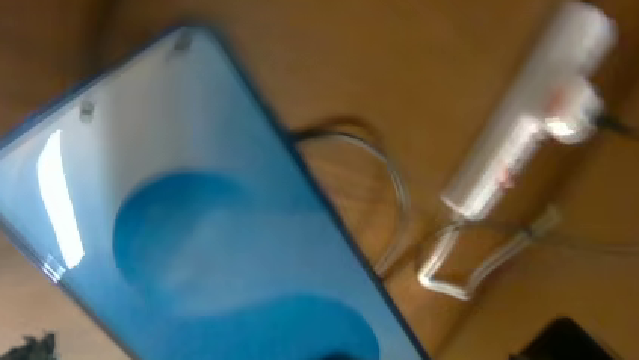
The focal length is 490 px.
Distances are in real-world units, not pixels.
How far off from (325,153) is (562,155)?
1.557 ft

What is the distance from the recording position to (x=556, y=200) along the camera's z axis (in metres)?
0.775

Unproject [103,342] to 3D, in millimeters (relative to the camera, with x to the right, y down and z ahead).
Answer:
(-122, 92, 265)

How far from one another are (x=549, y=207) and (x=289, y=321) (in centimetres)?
72.4

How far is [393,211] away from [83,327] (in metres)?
0.258

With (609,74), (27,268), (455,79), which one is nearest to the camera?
(27,268)

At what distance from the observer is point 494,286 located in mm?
817

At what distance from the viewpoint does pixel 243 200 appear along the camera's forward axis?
0.441ft

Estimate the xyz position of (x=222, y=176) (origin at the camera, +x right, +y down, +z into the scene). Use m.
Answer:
(-0.026, -0.001, 0.132)

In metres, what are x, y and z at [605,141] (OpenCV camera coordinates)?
(0.432, -0.057, 0.770)

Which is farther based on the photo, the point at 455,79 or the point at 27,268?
the point at 455,79

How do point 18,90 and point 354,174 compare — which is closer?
point 18,90

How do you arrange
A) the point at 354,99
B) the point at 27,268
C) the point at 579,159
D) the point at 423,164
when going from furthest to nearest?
the point at 579,159 > the point at 423,164 > the point at 354,99 > the point at 27,268

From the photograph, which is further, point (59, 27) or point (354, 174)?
point (354, 174)

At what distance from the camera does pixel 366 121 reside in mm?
325

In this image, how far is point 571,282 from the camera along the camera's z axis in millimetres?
763

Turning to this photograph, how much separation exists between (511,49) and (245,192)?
34.2 cm

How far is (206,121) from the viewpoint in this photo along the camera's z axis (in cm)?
12.6

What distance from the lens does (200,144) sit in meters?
0.128

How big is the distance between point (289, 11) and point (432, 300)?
490 millimetres

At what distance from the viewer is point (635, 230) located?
2.374ft

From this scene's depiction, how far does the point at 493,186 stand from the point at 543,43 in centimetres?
13.3

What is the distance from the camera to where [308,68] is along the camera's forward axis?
0.864ft
